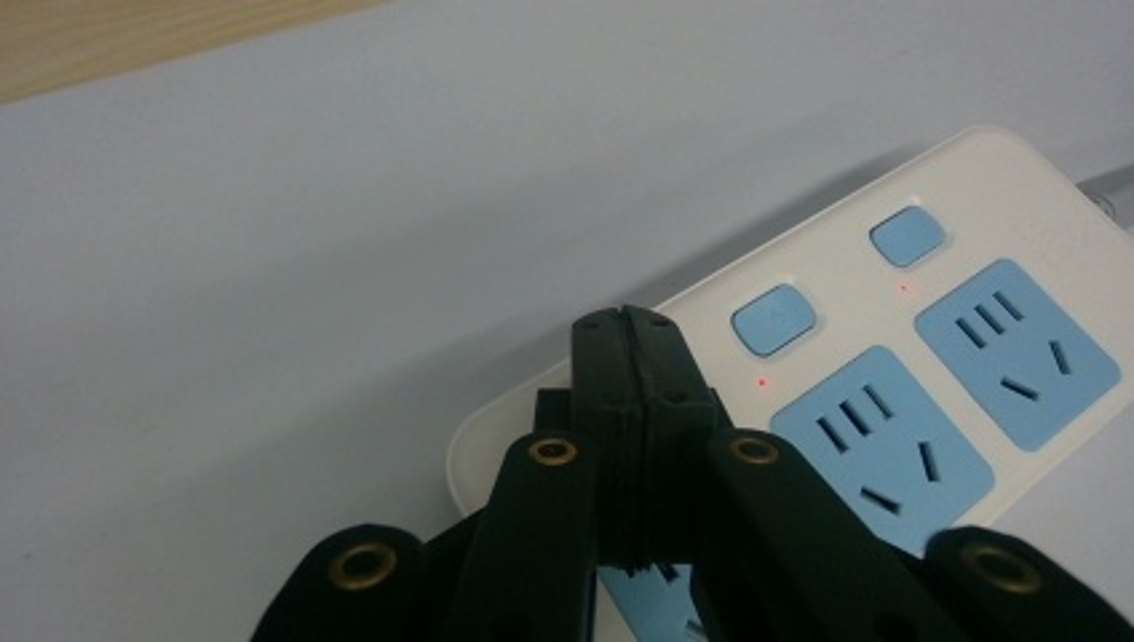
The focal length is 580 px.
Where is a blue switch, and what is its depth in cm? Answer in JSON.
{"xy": [776, 319], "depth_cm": 12.2}
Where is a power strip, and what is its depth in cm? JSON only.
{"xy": [964, 268], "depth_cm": 13.1}
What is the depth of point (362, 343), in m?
0.146
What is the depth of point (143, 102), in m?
0.168
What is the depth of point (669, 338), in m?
0.096
